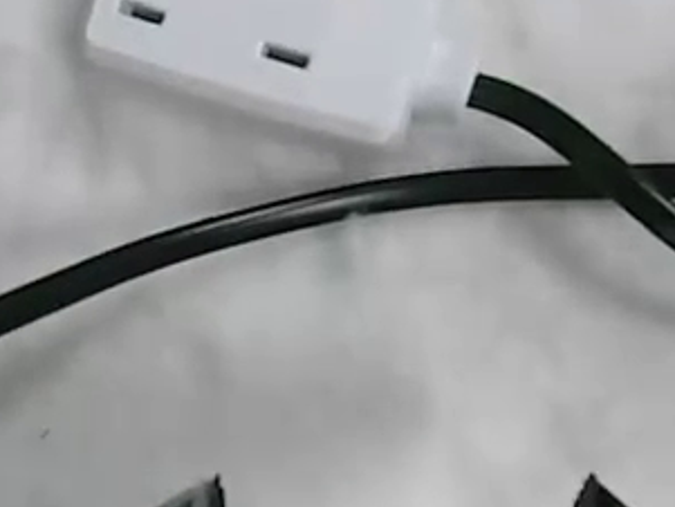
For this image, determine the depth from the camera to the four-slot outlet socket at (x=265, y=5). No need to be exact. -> 14 cm
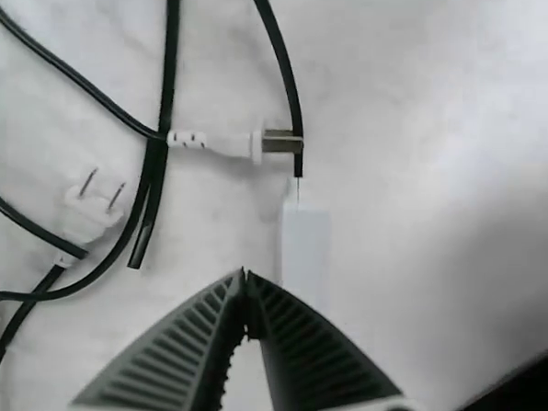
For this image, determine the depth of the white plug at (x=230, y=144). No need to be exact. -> 16 cm
